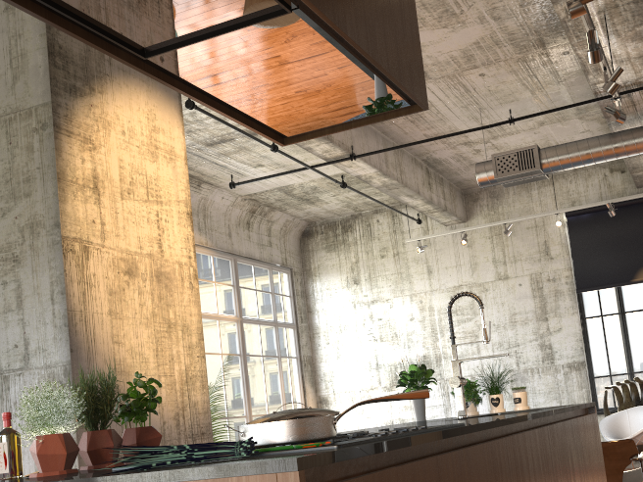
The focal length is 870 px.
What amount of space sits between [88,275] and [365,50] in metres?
3.26

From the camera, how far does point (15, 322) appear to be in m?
5.51

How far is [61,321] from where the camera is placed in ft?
17.6

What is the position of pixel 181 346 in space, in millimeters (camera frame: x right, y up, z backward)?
(-1027, -776, -6387)

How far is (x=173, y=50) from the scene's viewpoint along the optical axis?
9.17ft

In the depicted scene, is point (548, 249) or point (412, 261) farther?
point (412, 261)

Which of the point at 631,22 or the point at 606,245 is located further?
the point at 606,245

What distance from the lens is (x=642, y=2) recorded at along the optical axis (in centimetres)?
776

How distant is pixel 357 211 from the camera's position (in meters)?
16.8

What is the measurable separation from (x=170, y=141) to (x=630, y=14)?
4325 millimetres

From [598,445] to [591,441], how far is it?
0.90 feet

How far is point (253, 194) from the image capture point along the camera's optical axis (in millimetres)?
14842

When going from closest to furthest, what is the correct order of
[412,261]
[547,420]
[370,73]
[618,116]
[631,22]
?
[370,73], [547,420], [618,116], [631,22], [412,261]

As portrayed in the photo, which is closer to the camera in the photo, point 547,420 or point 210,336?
point 547,420

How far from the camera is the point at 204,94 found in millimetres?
3203

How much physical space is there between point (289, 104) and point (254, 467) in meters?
1.88

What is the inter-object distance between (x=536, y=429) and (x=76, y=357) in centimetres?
291

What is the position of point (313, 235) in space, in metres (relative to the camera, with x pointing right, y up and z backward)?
(-0.16, 0.10, -17.26)

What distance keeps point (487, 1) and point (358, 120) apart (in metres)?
5.70

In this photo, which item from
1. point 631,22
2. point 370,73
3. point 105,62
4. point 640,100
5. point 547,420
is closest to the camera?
point 370,73

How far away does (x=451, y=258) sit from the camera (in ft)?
52.5

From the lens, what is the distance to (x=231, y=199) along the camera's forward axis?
14.8 metres

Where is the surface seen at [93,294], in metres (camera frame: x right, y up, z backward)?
(-1.46, -0.35, -5.61)
